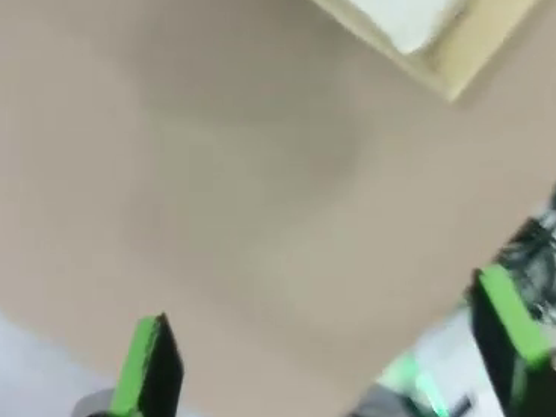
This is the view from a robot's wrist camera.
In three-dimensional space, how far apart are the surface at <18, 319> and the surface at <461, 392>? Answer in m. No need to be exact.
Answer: 0.52
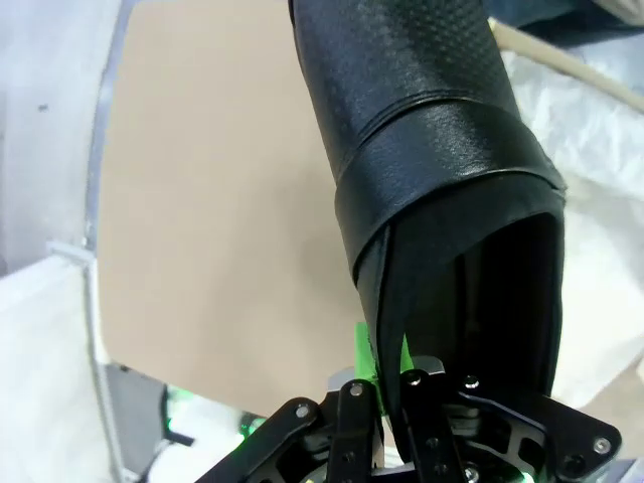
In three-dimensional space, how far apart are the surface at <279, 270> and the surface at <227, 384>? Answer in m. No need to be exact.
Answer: 0.23
